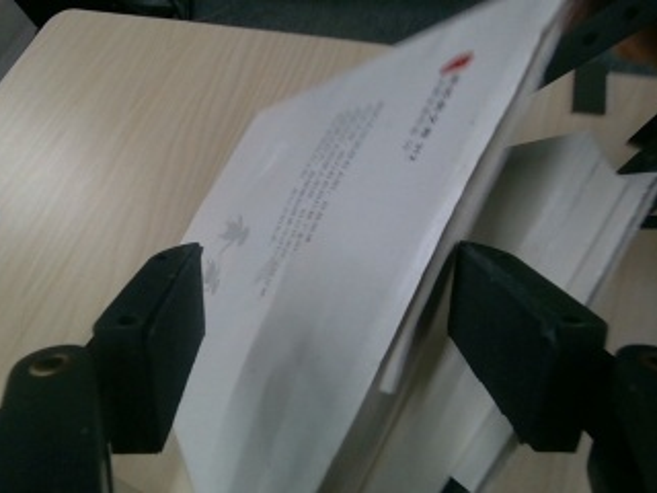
depth reading for point (639,280) = 269 mm
relative depth point (606,23) wrt point (497,261) = 42 mm
depth order point (146,179) vs point (136,25) - farther = Point (136,25)
